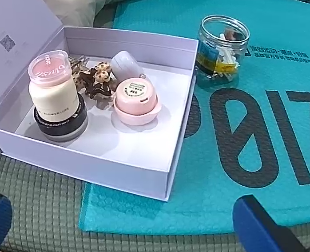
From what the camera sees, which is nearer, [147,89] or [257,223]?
[257,223]

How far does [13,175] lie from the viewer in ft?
0.957

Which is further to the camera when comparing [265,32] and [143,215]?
[265,32]

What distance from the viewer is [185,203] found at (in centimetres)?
28.3

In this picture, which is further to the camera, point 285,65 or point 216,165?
point 285,65

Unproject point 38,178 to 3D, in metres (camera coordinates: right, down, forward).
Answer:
(-0.133, 0.063, 0.293)

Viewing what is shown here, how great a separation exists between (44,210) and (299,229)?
11.62 inches

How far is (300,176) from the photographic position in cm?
31.1

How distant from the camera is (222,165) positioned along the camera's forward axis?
31.9cm

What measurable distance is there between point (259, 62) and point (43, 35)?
0.366 m

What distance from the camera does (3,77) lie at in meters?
0.299

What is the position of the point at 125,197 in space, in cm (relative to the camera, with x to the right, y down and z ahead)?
(-3.1, 7.7, 28.5)

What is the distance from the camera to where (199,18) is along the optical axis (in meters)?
0.540

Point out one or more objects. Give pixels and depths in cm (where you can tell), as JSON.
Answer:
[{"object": "brown trinket", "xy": [99, 83], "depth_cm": 35.2}, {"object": "box", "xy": [132, 159]}]

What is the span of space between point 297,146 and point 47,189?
0.329 metres

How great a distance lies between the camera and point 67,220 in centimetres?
26.7

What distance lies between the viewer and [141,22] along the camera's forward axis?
515 millimetres

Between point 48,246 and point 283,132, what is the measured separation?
1.091 ft
